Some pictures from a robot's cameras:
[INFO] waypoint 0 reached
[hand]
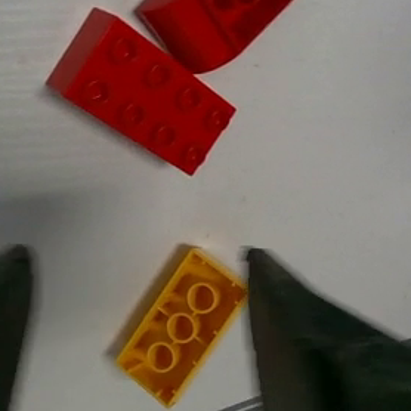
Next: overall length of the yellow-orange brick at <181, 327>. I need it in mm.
66
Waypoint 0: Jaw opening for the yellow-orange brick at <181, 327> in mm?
32
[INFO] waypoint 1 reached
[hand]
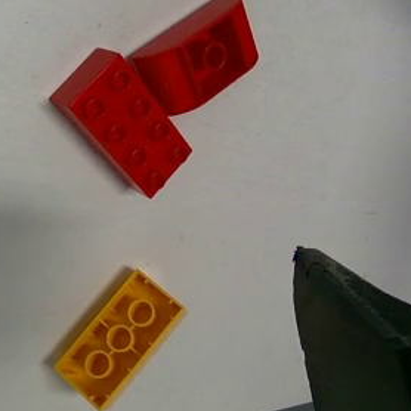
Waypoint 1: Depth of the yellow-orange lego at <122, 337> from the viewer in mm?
290
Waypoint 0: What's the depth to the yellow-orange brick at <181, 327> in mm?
259
